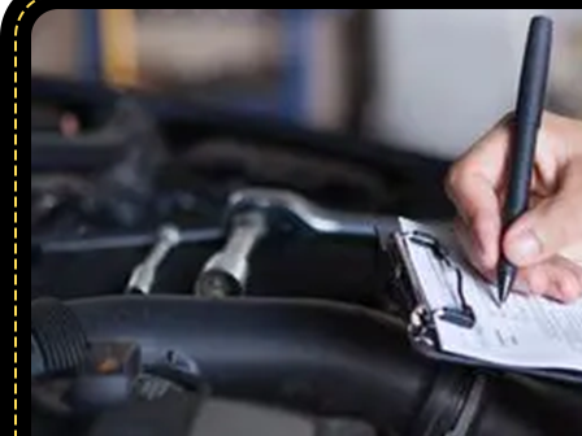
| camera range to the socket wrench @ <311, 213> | 1.48 metres |
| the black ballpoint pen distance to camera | 1.27 metres |
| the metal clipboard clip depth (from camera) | 1.17 metres |
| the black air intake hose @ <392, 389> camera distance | 1.19 metres |
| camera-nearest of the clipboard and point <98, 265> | The clipboard |
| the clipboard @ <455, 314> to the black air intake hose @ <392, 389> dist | 0.05 metres |
